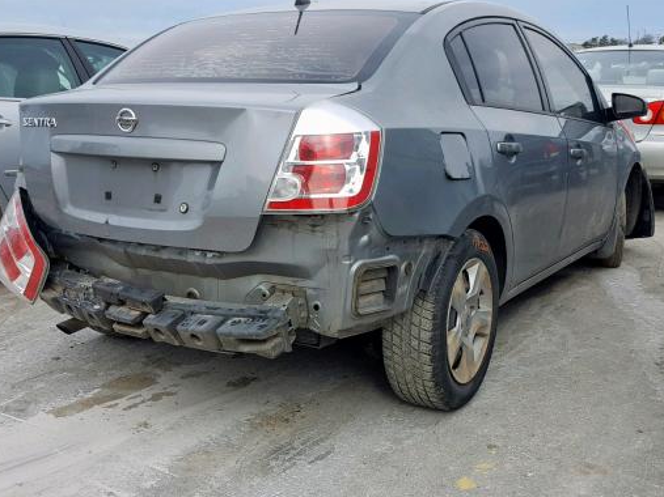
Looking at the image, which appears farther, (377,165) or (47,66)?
(47,66)

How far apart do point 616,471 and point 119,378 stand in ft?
7.01

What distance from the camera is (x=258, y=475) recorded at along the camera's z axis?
2.92 metres

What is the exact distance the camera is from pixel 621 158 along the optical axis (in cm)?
531

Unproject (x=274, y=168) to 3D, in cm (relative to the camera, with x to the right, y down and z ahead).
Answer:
(-19, -27, 273)

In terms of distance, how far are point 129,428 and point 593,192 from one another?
296 cm

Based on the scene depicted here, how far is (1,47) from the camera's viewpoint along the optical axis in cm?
528

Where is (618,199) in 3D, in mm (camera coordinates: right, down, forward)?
(1836, -316, 5388)

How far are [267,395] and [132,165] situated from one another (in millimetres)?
1199

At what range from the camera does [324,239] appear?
2.77 m

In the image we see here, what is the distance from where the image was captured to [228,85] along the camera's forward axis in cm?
316

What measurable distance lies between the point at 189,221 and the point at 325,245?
502 millimetres

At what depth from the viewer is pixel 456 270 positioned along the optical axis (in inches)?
129

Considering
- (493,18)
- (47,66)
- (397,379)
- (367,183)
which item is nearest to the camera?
(367,183)

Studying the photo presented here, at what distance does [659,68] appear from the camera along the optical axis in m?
8.13

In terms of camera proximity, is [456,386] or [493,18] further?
[493,18]

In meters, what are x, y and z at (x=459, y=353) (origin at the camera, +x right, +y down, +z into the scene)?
(0.52, 0.43, 3.46)

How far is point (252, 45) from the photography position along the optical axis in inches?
139

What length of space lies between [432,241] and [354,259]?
48cm

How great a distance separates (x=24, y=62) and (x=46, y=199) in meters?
2.48

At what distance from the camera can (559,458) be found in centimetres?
306

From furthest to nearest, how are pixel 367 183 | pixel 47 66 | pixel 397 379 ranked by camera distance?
pixel 47 66 > pixel 397 379 > pixel 367 183

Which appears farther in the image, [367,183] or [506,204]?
[506,204]
